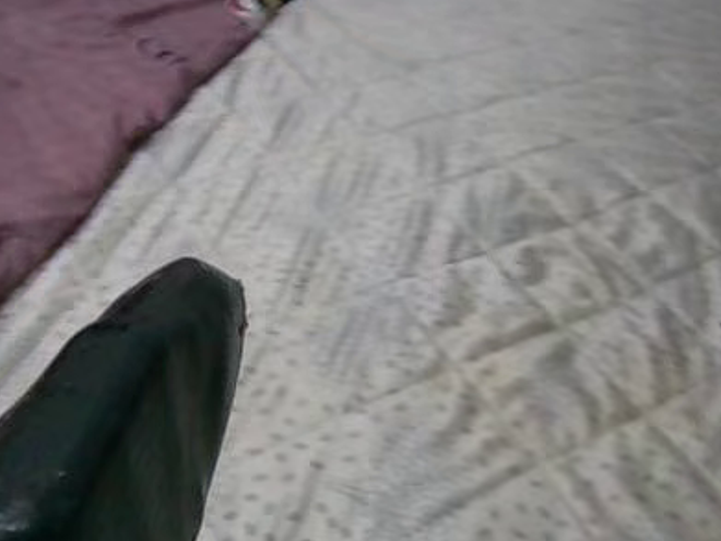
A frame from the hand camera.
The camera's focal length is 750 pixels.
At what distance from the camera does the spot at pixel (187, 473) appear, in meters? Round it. Its depth is about 0.08m.
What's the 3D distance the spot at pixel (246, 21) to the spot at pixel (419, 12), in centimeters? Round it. It comes to 22cm.
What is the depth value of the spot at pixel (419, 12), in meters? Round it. The spot at pixel (419, 12) sits about 0.93m away.
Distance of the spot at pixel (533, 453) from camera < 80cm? yes
